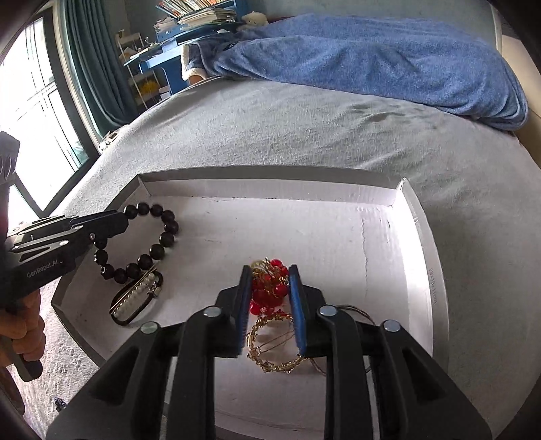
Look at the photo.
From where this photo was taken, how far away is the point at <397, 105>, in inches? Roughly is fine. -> It's about 15 inches away.
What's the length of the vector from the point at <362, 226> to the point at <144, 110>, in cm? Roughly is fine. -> About 221 centimeters apart.
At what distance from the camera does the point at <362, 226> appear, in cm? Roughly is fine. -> Looks like 16 centimeters.
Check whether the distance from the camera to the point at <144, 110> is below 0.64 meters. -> No.
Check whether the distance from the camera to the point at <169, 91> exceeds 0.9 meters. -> Yes.
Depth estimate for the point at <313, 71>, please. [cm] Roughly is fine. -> Around 55 centimeters.
